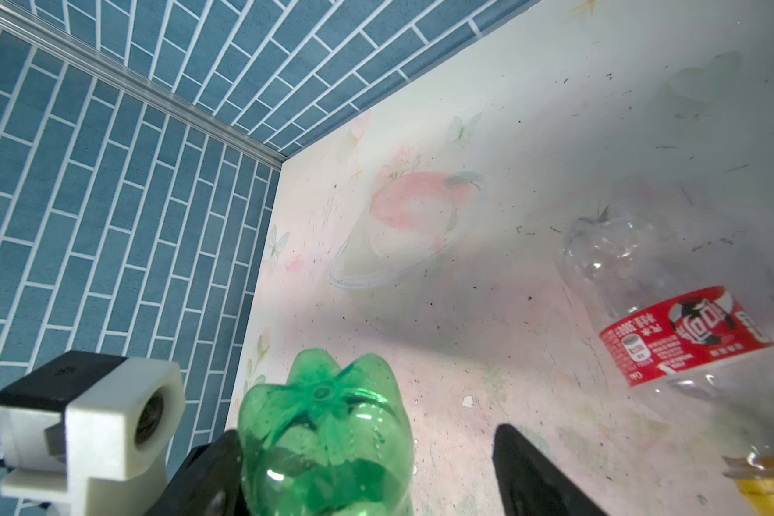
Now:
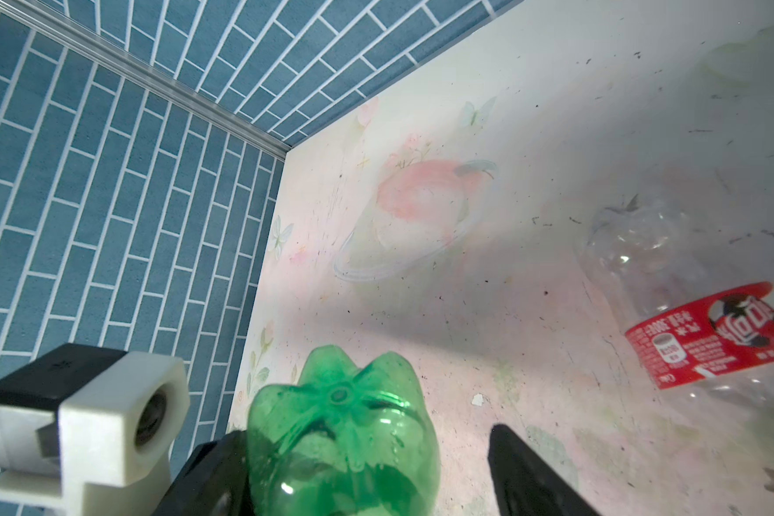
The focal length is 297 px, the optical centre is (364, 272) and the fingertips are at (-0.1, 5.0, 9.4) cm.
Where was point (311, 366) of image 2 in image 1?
[298, 367]
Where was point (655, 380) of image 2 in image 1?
[627, 378]
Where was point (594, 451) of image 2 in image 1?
[575, 448]
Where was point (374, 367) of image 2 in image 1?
[354, 367]
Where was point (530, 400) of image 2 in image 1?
[516, 400]
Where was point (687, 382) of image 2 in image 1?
[653, 379]
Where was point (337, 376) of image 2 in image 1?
[320, 376]
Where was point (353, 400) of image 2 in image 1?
[333, 396]
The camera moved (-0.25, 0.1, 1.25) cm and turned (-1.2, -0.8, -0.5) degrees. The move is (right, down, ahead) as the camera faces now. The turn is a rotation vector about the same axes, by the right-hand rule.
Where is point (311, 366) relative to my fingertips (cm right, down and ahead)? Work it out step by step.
Match in image 1: (298, 367)
Lens distortion: small
With the camera's turn undone = (298, 367) rotated by (1.2, 0.8, 0.5) degrees = (302, 359)
Shift in x = 302 − 311 = -9 px, too small to triangulate
Depth by eye ≈ 10.5 cm
Right of the camera ≈ -1.9 cm
Down from the camera ≈ 3.1 cm
From the fingertips = (right, down, depth) − fingertips = (-1.9, 3.1, 10.5) − (-0.1, 5.0, 9.4) = (-1.8, -1.9, 1.1) cm
If I closed now, would that point be between the fingertips? no
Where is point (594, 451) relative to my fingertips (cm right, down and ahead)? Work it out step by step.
Match in image 1: (575, 448)
Lens distortion: small
With the camera's turn undone = (575, 448) rotated by (1.2, 0.8, 0.5) degrees = (577, 443)
Shift in x = 577 − 594 = -17 px
Pixels from centre = 577 − 364 = 213 px
Depth = (focal length × move right − pixels from centre × move ahead) ÷ shift = (297 × (-0.25) − 213 × 1.25) ÷ (-17) = (-74.25 − 266.25) ÷ (-17) = -340.5 ÷ (-17) = 20.0 cm
Right of the camera ≈ 15.5 cm
Down from the camera ≈ 11.3 cm
From the fingertips = (right, down, depth) − fingertips = (15.5, 11.3, 20.0) − (-0.1, 5.0, 9.4) = (15.6, 6.3, 10.6) cm
If I closed now, would that point be between the fingertips? no
